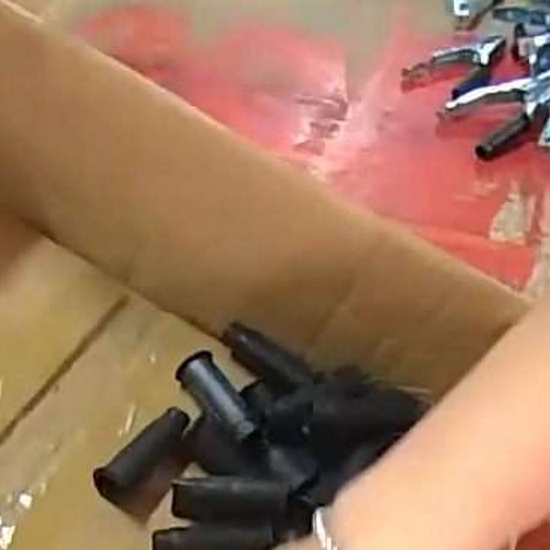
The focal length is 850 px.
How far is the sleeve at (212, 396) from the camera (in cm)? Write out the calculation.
Endpoints: (187, 357), (247, 440)
Actual span ≈ 5.8 cm
Span in the image = sqrt((247 - 187)^2 + (440 - 357)^2) = 102 px
Depth = focal length * actual span / span in the image = 850 * 5.8 / 102 = 48.3 cm
